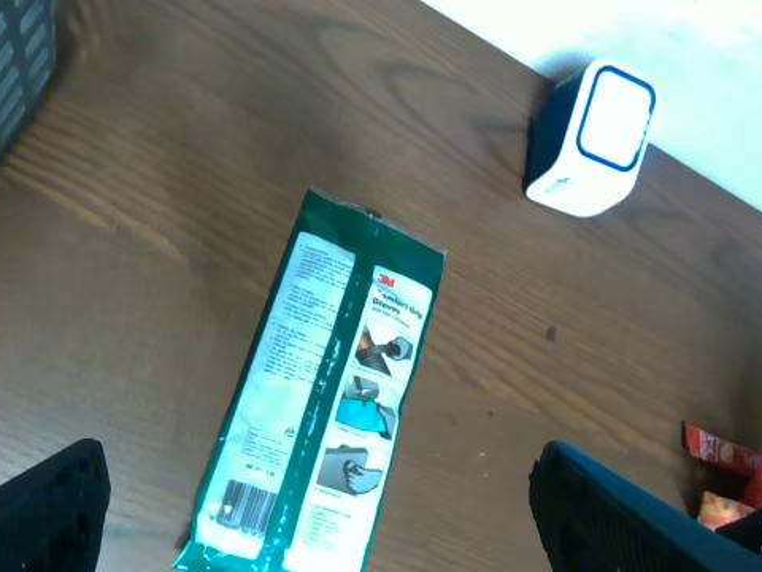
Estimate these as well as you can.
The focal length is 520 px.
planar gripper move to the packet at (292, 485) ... left: 1.6 cm and down: 22.0 cm
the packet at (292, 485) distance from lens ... 37.2 cm
